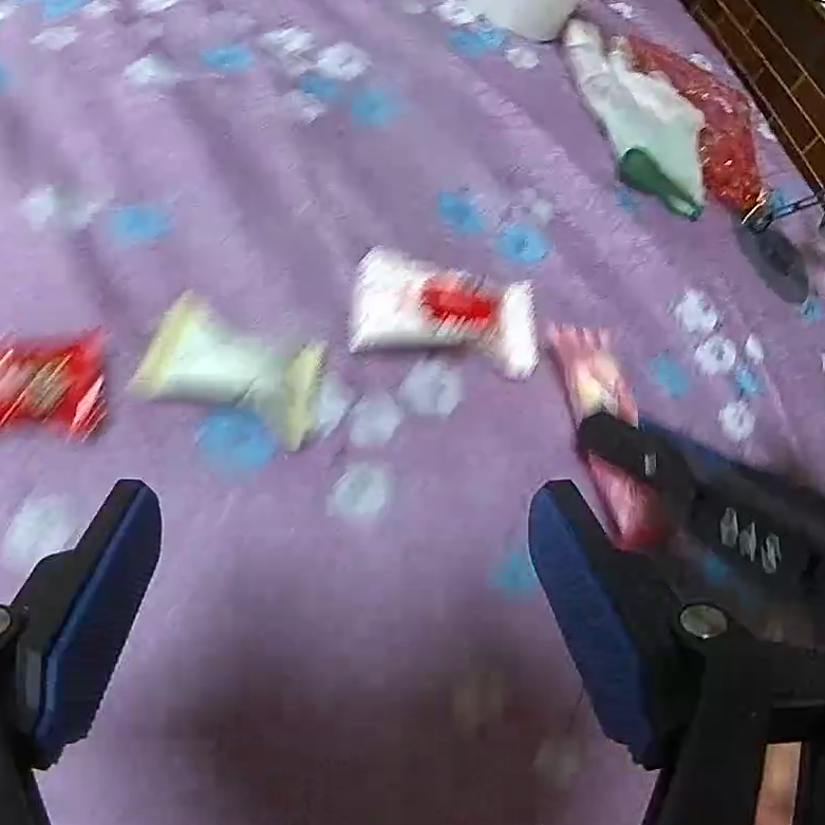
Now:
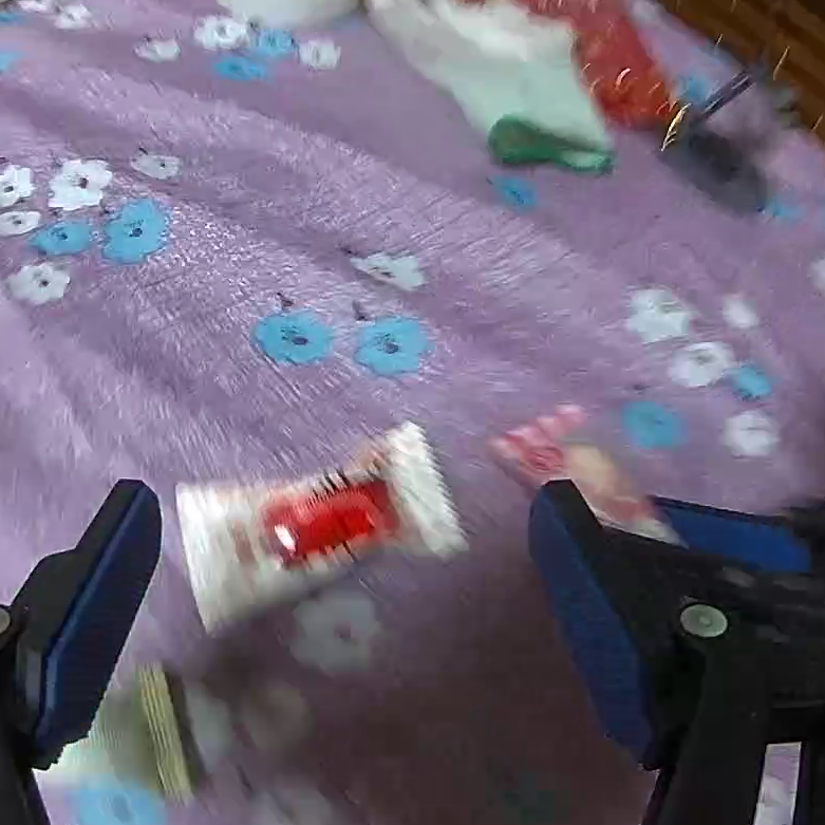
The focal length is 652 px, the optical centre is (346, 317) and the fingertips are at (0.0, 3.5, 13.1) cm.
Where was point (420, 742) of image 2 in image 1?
[463, 482]
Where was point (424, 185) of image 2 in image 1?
[570, 163]
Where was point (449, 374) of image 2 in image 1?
[552, 276]
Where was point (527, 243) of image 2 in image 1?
[627, 227]
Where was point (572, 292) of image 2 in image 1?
[645, 269]
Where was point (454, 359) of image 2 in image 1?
[558, 270]
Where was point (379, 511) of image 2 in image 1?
[495, 315]
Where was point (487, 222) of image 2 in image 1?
[604, 203]
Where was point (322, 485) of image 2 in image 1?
[461, 281]
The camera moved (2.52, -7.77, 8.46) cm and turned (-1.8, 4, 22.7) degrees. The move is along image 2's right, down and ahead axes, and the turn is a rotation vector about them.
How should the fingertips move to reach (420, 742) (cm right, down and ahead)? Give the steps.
Same point in image 1: (463, 482)
Lens distortion: too large to triangulate
Depth by eye ≈ 14.3 cm
Right of the camera ≈ 1.9 cm
Down from the camera ≈ 11.1 cm
Offset = (right, down, depth) - fingertips = (1.9, 11.1, 14.3) - (0.0, 3.5, 13.1) = (1.9, 7.6, 1.2) cm
Would the fingertips close on that exact spot? no
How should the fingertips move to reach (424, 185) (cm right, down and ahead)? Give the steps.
Same point in image 1: (570, 163)
Lens distortion: too large to triangulate
Depth by eye ≈ 24.8 cm
Right of the camera = (x - centre x) · depth / focal length = (424 - 346) · 24.8 / 652 = 3.0 cm
Down from the camera = (y - centre y) · depth / focal length = (185 - 317) · 24.8 / 652 = -5.0 cm
Offset = (right, down, depth) - fingertips = (3.0, -5.0, 24.8) - (0.0, 3.5, 13.1) = (3.0, -8.5, 11.7) cm
Would the fingertips close on that exact spot? no
